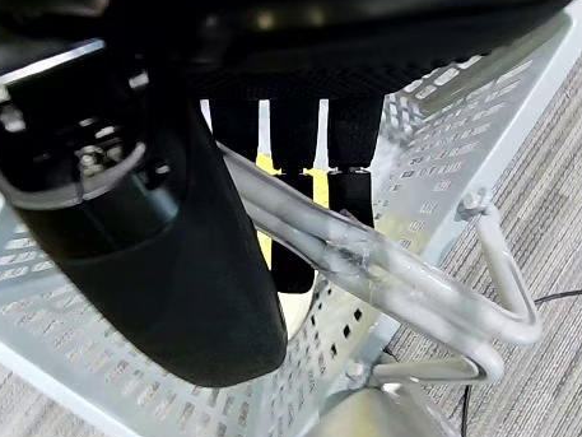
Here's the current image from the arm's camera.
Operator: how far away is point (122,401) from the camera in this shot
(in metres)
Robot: 0.249 m
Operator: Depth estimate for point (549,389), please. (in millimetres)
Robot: 566 mm
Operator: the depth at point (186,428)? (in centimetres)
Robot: 25.3 cm
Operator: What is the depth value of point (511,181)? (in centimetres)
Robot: 65.2 cm
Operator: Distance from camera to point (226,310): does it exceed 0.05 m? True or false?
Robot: True
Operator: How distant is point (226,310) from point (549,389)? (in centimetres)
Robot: 65.5 cm
